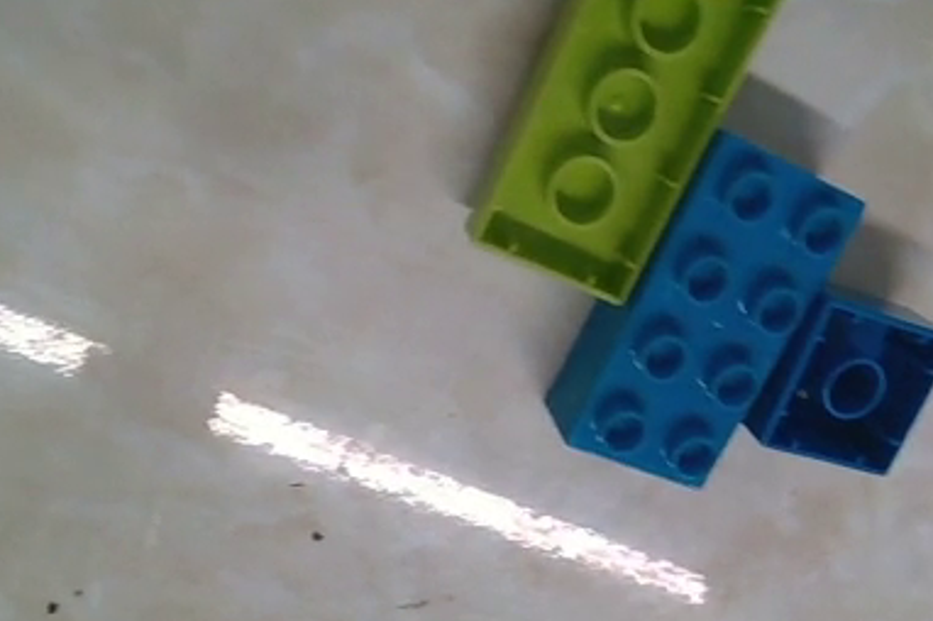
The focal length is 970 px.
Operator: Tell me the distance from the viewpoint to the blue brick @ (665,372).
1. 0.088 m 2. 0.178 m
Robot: 2
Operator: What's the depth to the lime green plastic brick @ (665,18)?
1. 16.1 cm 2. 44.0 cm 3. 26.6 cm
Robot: 1
